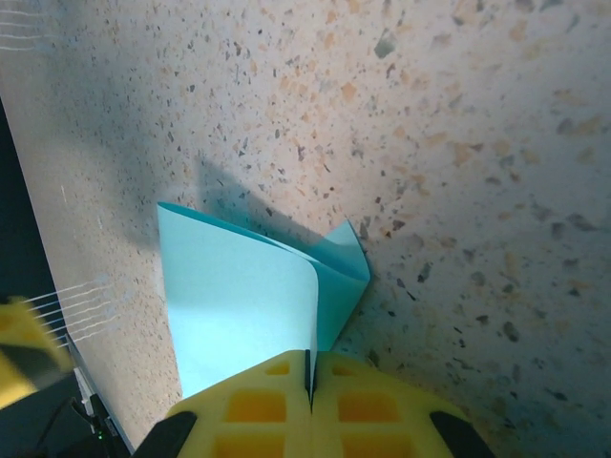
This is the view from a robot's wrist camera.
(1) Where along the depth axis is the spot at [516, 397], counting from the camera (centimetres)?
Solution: ~6.6cm.
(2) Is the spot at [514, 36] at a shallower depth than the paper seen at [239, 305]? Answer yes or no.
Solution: Yes.
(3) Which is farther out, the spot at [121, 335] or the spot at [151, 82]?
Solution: The spot at [121, 335].
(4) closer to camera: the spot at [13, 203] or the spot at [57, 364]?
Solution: The spot at [57, 364].
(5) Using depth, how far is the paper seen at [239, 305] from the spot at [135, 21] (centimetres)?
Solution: ~11.8cm.
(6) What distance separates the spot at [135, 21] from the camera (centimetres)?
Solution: ~14.4cm.
